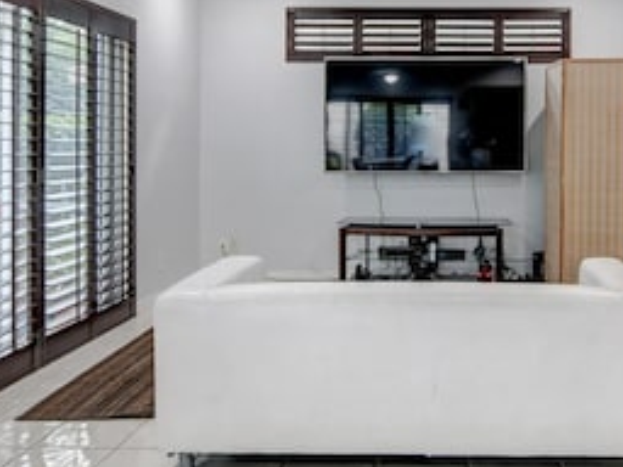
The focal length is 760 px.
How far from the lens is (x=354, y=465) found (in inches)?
120

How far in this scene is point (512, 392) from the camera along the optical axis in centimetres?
267

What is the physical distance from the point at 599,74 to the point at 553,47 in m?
0.99

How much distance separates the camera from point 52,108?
14.5 feet

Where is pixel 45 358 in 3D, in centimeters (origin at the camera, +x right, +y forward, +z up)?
(-137, 455, -63)

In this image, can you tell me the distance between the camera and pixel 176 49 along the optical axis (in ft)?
20.3

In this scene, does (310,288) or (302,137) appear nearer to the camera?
(310,288)

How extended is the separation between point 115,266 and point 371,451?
9.73 feet

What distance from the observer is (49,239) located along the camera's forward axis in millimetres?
4489

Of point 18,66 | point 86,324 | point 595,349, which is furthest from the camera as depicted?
point 86,324

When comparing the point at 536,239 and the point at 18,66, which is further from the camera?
the point at 536,239

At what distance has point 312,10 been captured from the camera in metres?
6.53

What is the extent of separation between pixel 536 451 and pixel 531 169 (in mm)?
4036

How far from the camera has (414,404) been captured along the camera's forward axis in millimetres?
2748

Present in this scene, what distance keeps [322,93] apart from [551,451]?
444cm

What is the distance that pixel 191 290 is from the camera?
2859 millimetres

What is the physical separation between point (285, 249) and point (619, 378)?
4.45m

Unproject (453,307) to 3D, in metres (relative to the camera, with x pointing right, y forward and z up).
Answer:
(0.50, 2.66, -0.25)

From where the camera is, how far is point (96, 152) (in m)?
4.90

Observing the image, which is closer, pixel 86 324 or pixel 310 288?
pixel 310 288

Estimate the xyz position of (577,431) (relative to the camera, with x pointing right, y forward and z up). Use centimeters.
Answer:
(94, 266, -69)

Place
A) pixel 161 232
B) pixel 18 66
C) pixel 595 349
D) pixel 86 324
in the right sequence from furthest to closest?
pixel 161 232, pixel 86 324, pixel 18 66, pixel 595 349

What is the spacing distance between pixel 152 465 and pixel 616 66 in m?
4.11
